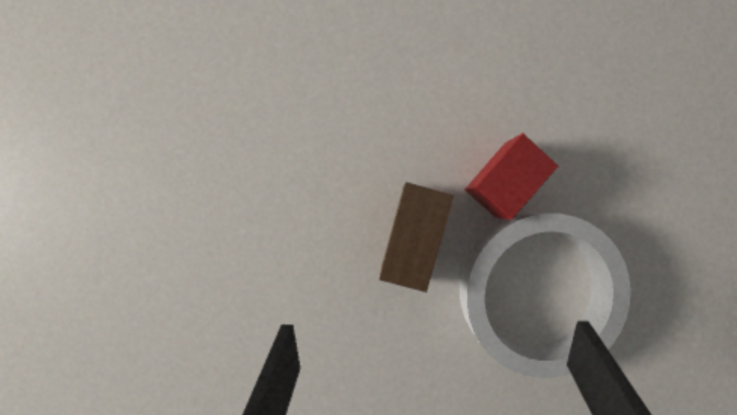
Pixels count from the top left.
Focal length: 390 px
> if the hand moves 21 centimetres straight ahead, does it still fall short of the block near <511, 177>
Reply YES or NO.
NO
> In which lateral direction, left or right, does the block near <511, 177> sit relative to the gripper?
right
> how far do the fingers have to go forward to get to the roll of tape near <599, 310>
about 9.1 centimetres
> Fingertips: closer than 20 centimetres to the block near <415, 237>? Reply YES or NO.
YES
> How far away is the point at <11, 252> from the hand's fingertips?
about 26.7 centimetres
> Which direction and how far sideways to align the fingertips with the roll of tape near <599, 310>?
11.0 centimetres right
